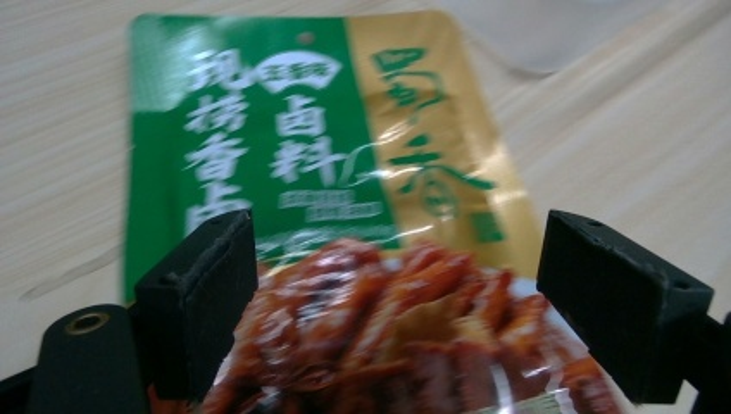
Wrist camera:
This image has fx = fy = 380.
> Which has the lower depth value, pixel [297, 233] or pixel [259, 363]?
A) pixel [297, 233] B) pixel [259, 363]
B
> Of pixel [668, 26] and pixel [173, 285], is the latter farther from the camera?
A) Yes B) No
B
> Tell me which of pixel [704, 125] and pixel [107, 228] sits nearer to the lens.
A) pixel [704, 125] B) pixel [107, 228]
B
